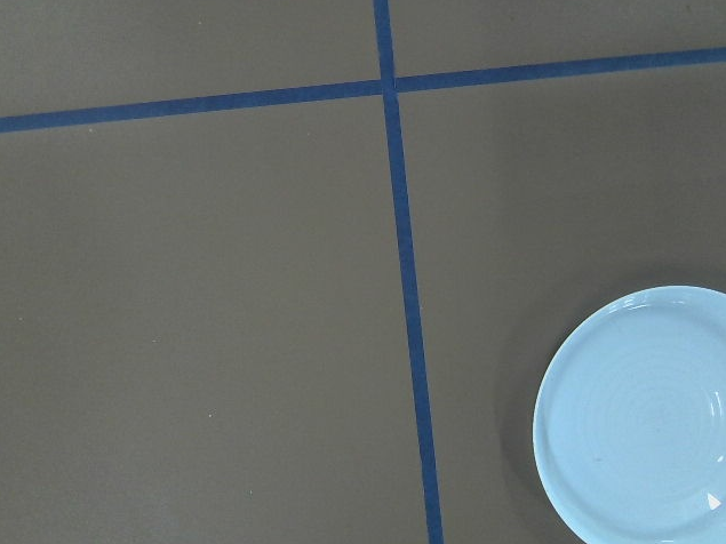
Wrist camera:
point x=88, y=496 range from camera: 0.362 m
point x=16, y=377 to point x=306, y=420 dist: 0.198 m
point x=306, y=420 depth: 0.364 m
depth reading for point x=337, y=17: 0.363 m
